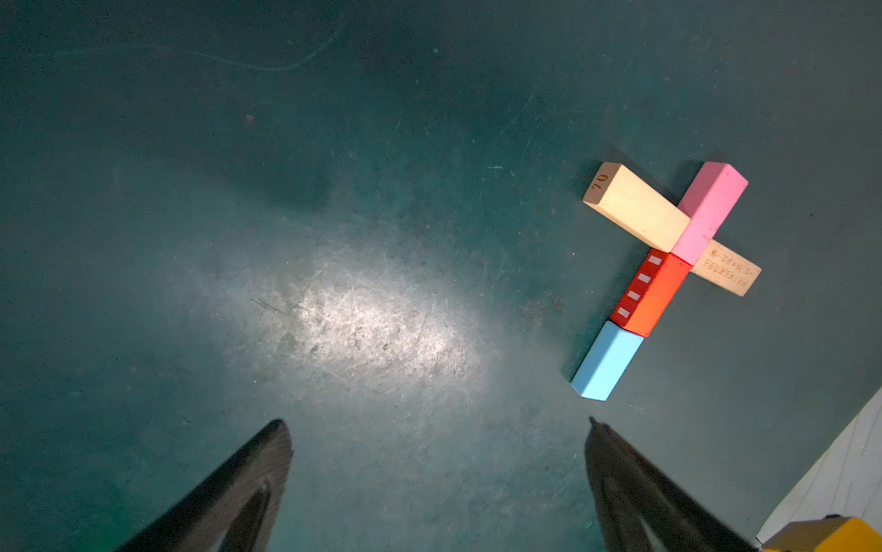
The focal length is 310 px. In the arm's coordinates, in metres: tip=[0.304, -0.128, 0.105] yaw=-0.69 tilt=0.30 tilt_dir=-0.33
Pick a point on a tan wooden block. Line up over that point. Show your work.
Tan wooden block: at (620, 196)
Going straight down, the gripper lands at: (392, 305)
Offset right in the image ~ 0.131 m
Offset up in the image ~ 0.054 m
Image right, in the arm's axes = (cos(yaw), sin(yaw)) = (cos(-0.69), sin(-0.69)) = (0.771, -0.637)
Image up, in the arm's axes = (-sin(yaw), cos(yaw)) = (0.637, 0.771)
Move = offset right * image right + offset up * image up = 0.131 * (0.771, -0.637) + 0.054 * (0.637, 0.771) = (0.135, -0.042) m
Goal = tip + move = (0.304, -0.128) + (0.135, -0.042) = (0.439, -0.170) m
Length of the move = sqrt(0.135**2 + (-0.042)**2) = 0.141 m
Lined up before the move (within 0.02 m)? 0.141 >= 0.02, so no
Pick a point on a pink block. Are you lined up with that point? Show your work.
Pink block: at (715, 190)
Going straight down, the gripper lands at: (392, 305)
Offset right in the image ~ 0.201 m
Offset up in the image ~ 0.055 m
Image right, in the arm's axes = (cos(yaw), sin(yaw)) = (cos(-0.69), sin(-0.69)) = (0.771, -0.637)
Image up, in the arm's axes = (-sin(yaw), cos(yaw)) = (0.637, 0.771)
Move = offset right * image right + offset up * image up = 0.201 * (0.771, -0.637) + 0.055 * (0.637, 0.771) = (0.190, -0.086) m
Goal = tip + move = (0.304, -0.128) + (0.190, -0.086) = (0.494, -0.214) m
Length of the move = sqrt(0.190**2 + (-0.086)**2) = 0.209 m
Lined up (within 0.02 m)? 0.209 >= 0.02, so no
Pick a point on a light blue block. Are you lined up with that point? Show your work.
Light blue block: at (617, 343)
Going straight down, the gripper lands at: (392, 305)
Offset right in the image ~ 0.154 m
Offset up in the image ~ -0.044 m
Image right, in the arm's axes = (cos(yaw), sin(yaw)) = (cos(-0.69), sin(-0.69)) = (0.771, -0.637)
Image up, in the arm's axes = (-sin(yaw), cos(yaw)) = (0.637, 0.771)
Move = offset right * image right + offset up * image up = 0.154 * (0.771, -0.637) + (-0.044) * (0.637, 0.771) = (0.091, -0.132) m
Goal = tip + move = (0.304, -0.128) + (0.091, -0.132) = (0.395, -0.260) m
Length of the move = sqrt(0.091**2 + (-0.132)**2) = 0.160 m
Lined up (within 0.02 m)? 0.160 >= 0.02, so no
